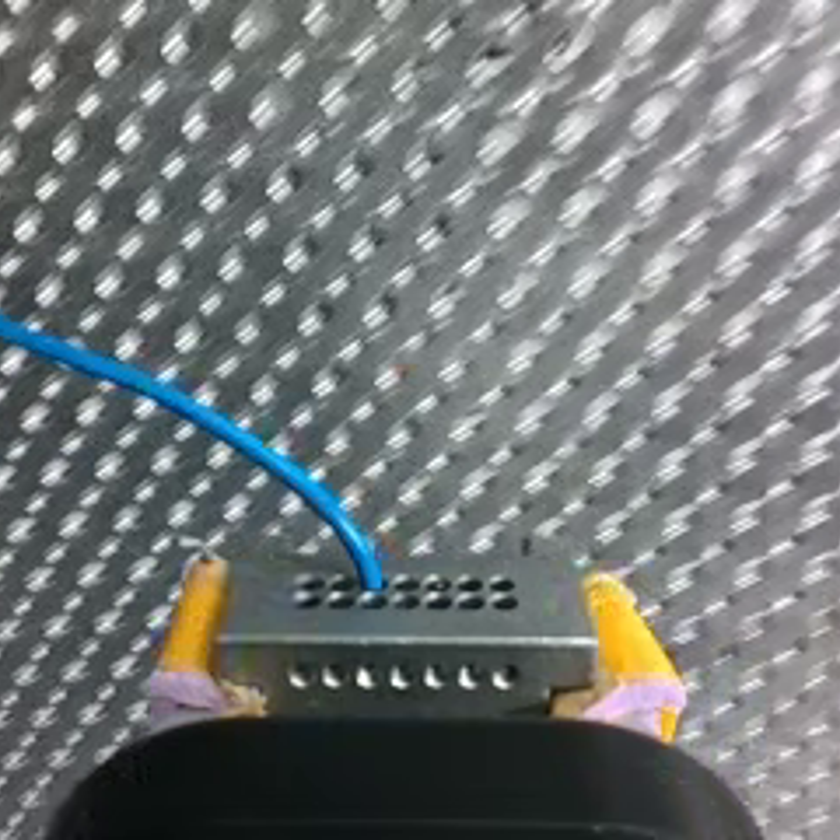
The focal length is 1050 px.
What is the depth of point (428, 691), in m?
0.12
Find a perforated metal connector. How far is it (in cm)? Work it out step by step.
Position in the image: (463, 642)
Edges: (225, 633), (593, 643)
Size in pixels = sqrt((593 - 225)**2 + (643 - 633)**2) = 368 px
True size ~ 4.2 cm
Depth = focal length * true size / size in pixels = 1050 * 4.2 / 368 = 12.0 cm
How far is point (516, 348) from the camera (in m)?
0.31
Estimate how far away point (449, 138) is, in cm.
28.4
